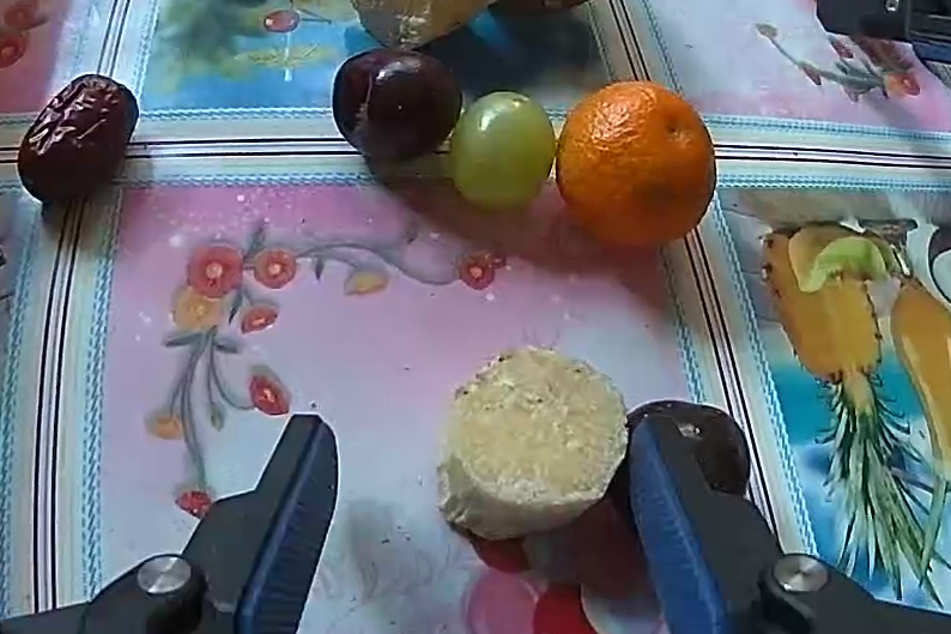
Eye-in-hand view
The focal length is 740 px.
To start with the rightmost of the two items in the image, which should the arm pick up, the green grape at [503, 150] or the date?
The green grape.
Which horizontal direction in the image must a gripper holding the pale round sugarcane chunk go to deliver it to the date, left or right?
Left.
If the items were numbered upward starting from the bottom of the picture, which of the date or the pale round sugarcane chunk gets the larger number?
The date.
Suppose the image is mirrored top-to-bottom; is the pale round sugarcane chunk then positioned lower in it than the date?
No.
